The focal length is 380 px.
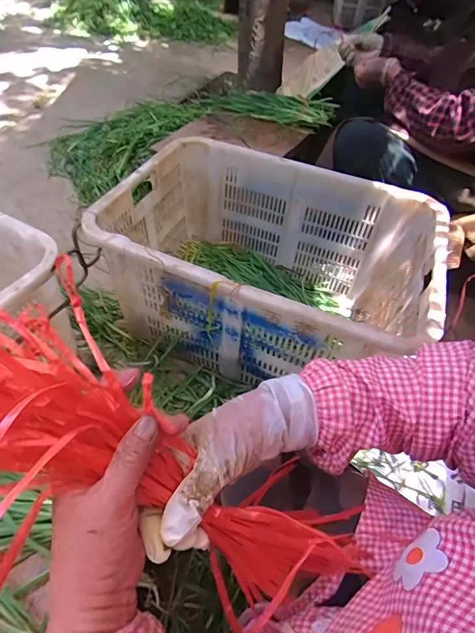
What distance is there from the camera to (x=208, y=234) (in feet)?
3.640

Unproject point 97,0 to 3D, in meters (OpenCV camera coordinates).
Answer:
(-0.800, -1.802, 2.175)

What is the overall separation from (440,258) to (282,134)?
2.170ft

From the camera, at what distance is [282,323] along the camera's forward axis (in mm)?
671

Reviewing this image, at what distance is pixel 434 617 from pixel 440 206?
77.8cm

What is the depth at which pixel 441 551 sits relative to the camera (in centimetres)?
26.7

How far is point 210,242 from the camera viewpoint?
44.06 inches

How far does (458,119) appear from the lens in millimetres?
800

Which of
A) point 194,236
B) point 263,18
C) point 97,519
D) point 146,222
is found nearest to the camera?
point 97,519

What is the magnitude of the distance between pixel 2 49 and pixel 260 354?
2.228 meters

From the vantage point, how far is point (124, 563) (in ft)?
0.729

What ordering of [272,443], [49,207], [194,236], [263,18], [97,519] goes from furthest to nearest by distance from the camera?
[263,18]
[49,207]
[194,236]
[272,443]
[97,519]

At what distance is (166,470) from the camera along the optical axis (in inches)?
10.41

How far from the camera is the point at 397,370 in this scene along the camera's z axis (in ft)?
1.090

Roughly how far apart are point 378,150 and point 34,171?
1182 mm

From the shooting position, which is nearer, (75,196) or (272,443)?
(272,443)

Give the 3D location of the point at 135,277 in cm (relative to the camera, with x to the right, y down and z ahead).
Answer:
(-20.1, -7.6, 75.1)

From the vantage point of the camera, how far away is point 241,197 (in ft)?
3.300

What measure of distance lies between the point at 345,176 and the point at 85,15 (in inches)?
87.07

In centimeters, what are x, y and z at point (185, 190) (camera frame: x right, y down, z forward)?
(-13.8, -33.3, 100.5)

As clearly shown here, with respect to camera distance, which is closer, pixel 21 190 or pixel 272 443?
pixel 272 443

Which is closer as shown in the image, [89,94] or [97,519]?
[97,519]

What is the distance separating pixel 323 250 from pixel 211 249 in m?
0.303
